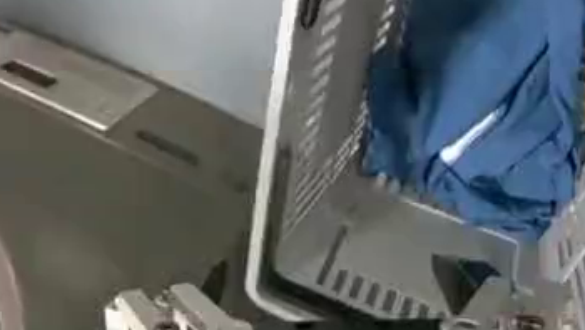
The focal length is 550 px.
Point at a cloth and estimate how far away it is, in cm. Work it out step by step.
Pixel: (493, 47)
Endpoints: (408, 3), (582, 84)
Span in pixels = √((582 - 408)² + (84 - 3)²) = 192 px
True span ≈ 16.0 cm
Distance = focal length · true span / span in pixels = 550 · 16.0 / 192 = 45.8 cm
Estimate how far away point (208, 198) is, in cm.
57.4
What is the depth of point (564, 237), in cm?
51.0
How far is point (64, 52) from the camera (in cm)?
69.3
